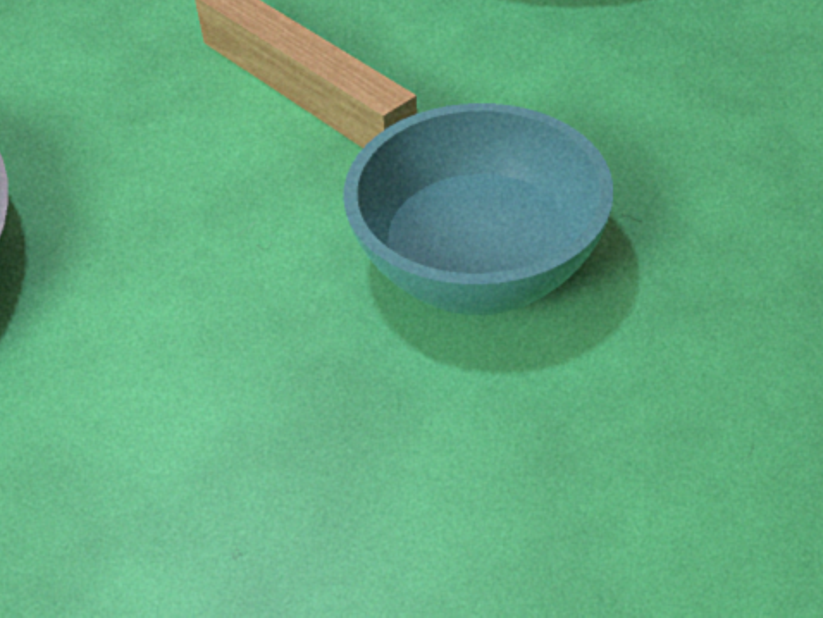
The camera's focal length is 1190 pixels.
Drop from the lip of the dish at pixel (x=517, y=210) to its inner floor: 2.1 centimeters
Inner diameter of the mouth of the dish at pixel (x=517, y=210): 7.4 centimeters
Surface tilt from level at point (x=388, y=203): 60 deg
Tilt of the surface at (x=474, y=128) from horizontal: 74 deg
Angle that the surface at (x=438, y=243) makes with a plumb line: 90 deg
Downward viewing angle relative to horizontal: 48 deg
